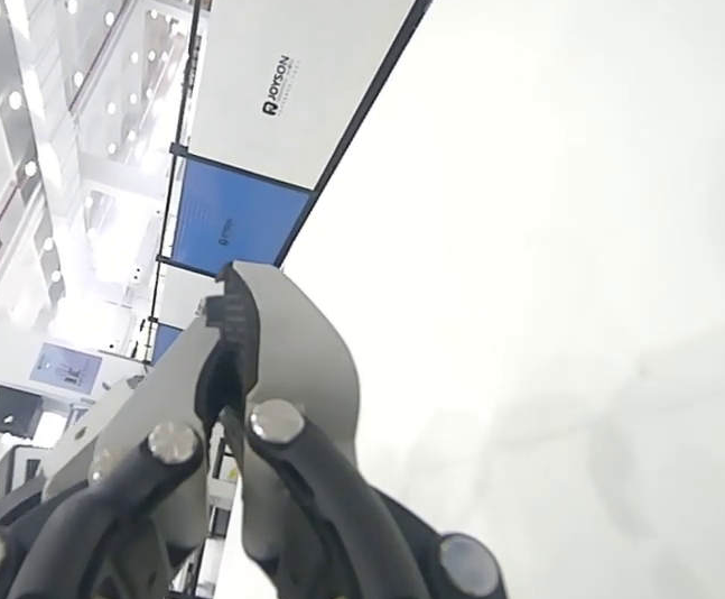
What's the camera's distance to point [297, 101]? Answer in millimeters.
It's about 2696 mm away.
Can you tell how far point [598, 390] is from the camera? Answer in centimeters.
Somewhere near 17.2 cm.
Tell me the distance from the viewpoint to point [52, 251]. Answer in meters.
About 6.161 m from the camera.
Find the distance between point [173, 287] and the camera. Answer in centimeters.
Estimated at 410.3 cm.
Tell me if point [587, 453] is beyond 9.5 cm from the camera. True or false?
True
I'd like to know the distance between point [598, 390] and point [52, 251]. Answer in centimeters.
Estimated: 738.6 cm.
